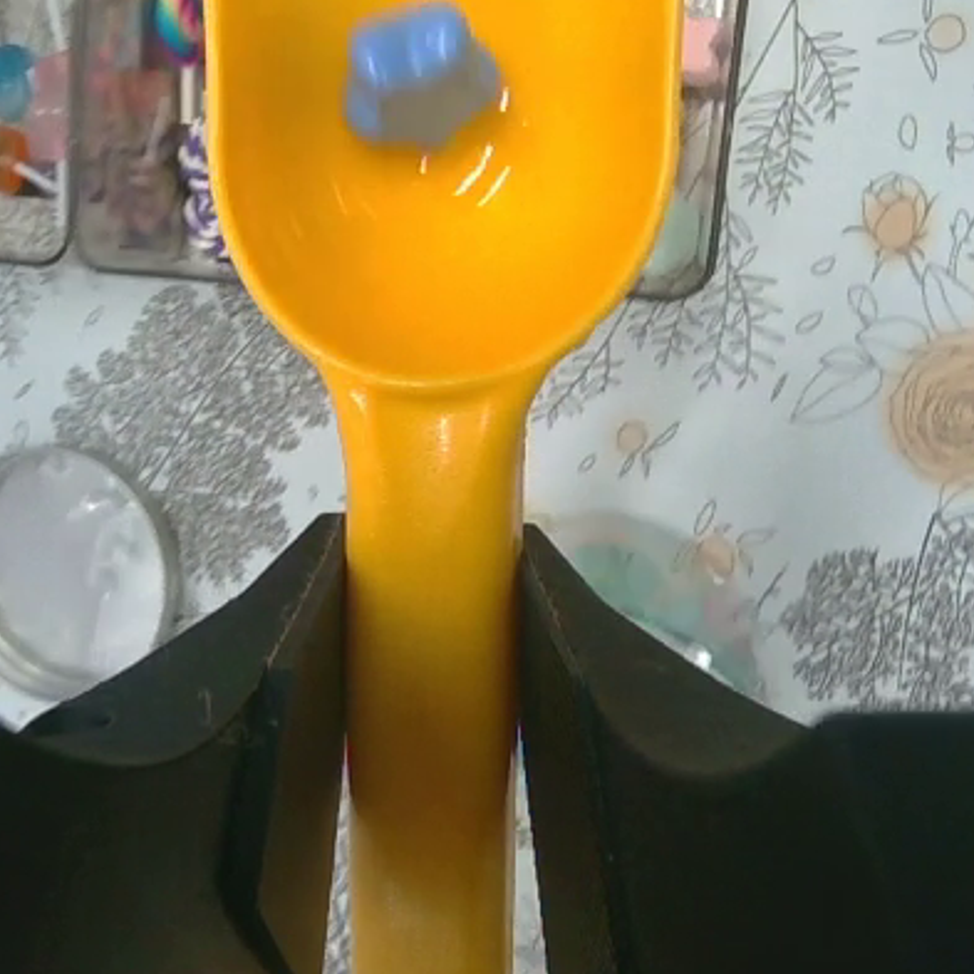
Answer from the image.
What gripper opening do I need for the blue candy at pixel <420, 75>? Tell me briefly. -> 1.9 centimetres or so.
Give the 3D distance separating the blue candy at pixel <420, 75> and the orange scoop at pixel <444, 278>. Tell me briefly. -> About 2.5 centimetres.
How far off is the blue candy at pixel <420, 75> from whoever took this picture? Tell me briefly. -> 12.0 centimetres from the camera.
